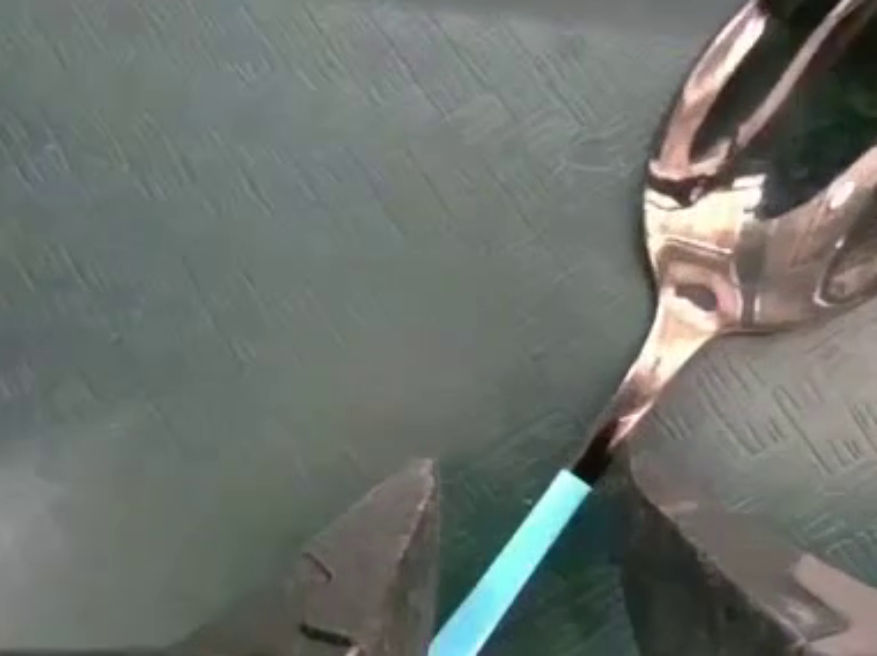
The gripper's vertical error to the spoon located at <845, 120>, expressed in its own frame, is 0.05 m up.
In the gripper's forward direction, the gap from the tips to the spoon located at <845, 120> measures 0.02 m.
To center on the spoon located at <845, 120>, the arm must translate right.
